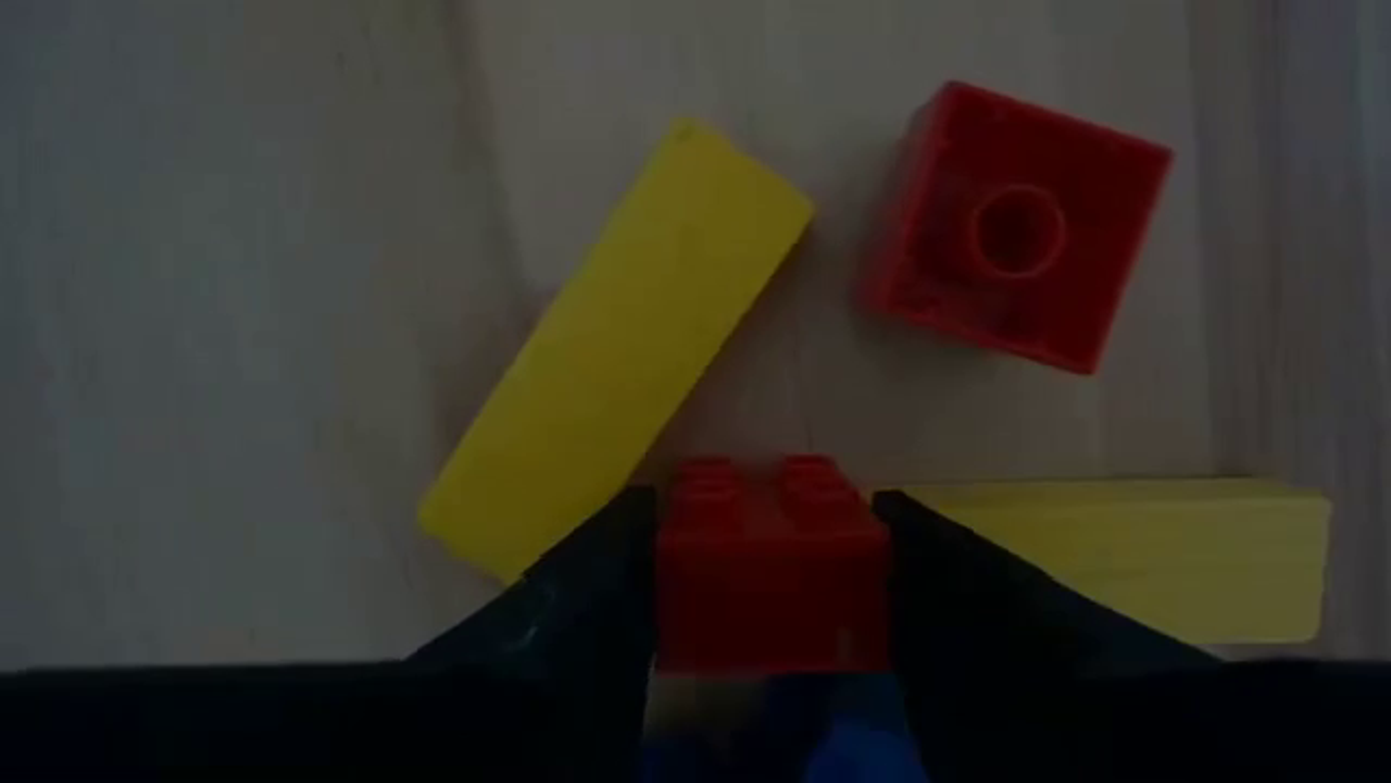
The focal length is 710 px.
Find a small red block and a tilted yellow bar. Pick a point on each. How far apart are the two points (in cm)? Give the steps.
Small red block: at (772, 562), depth ≈ 8.5 cm
Tilted yellow bar: at (620, 349), depth ≈ 9.9 cm
Gap in the image plane ≈ 3.3 cm
Depth gap = 9.9 - 8.5 = 1.4 cm
Total distance = √(gap in the image plane² + depth gap²) = √(3.3² + 1.4²) = 3.6 cm
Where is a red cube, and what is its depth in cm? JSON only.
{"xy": [1013, 227], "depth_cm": 9.1}
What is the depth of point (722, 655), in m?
0.086
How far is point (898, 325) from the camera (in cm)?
11.3
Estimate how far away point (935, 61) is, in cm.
10.7
